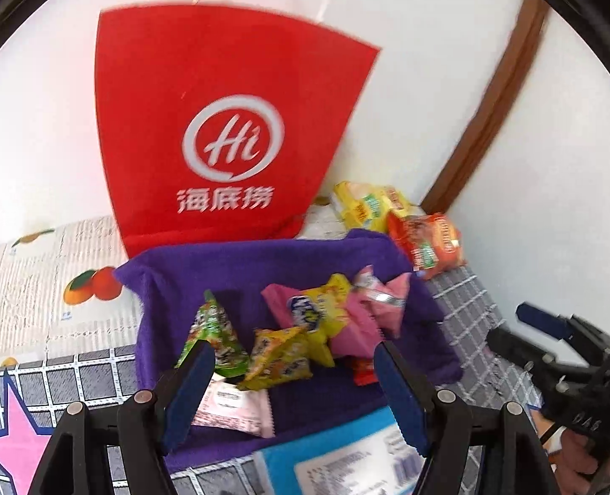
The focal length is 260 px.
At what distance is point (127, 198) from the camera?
0.628 ft

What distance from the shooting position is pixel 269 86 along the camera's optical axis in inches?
6.80

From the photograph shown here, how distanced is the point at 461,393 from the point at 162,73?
46.7 centimetres

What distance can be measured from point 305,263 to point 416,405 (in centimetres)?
26.1

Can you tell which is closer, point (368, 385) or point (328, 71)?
point (328, 71)

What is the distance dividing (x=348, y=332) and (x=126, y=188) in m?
0.24

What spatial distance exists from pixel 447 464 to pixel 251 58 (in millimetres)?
231

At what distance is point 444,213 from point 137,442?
2.530 feet

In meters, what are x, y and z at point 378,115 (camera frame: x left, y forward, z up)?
(-0.127, 0.394, 0.231)

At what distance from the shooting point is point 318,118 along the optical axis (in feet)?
0.71

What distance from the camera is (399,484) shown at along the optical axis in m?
0.13

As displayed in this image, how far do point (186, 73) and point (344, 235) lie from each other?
1.083 feet

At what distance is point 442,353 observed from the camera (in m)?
0.27

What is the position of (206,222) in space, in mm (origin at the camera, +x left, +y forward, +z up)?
(103, 259, 28)

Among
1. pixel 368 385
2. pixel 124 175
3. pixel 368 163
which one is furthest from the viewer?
pixel 368 163

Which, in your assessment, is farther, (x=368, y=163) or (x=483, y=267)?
(x=483, y=267)

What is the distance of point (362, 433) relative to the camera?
157 millimetres

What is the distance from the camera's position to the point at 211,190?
0.757 ft

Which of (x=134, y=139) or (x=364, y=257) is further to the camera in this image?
(x=364, y=257)

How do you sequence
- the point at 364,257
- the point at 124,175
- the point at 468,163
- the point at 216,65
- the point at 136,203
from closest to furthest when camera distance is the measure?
the point at 216,65
the point at 124,175
the point at 136,203
the point at 364,257
the point at 468,163

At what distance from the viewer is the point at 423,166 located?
0.56 m

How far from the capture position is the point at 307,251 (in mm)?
320

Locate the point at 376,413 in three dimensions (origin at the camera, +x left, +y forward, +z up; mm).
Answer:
(-60, 172, -132)
